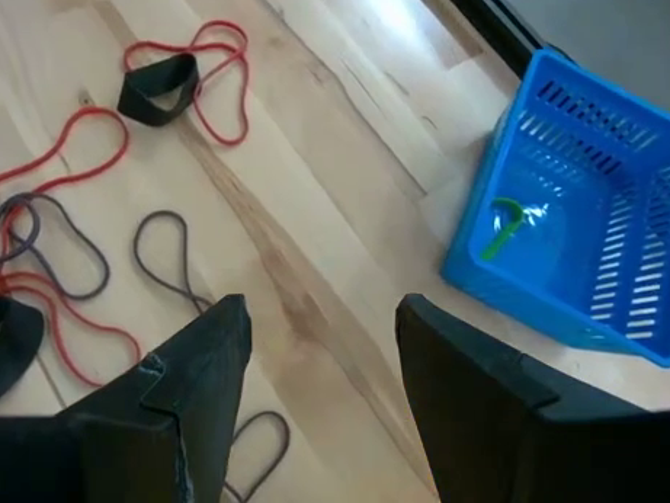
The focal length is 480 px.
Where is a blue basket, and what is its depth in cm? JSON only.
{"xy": [579, 211], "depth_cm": 30.7}
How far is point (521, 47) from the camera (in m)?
0.335
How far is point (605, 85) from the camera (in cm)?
27.2
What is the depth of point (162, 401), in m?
0.060
